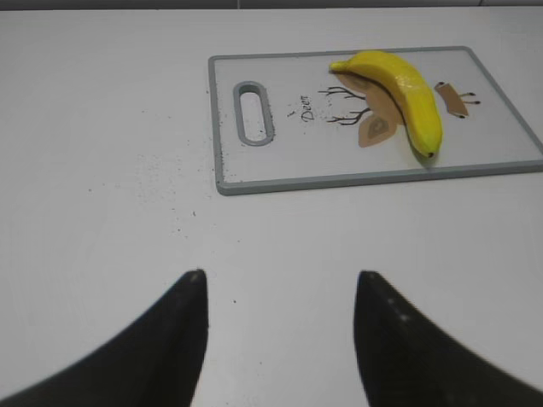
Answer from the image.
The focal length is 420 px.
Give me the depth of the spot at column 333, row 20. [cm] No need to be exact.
approx. 61 centimetres
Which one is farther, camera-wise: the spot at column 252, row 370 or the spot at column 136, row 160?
the spot at column 136, row 160
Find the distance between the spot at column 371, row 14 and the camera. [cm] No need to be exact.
approx. 62 centimetres
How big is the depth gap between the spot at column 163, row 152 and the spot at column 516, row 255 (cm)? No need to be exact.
approx. 7 centimetres
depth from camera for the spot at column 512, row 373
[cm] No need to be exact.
approx. 32 centimetres
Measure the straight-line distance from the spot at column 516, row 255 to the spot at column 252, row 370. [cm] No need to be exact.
approx. 25 centimetres
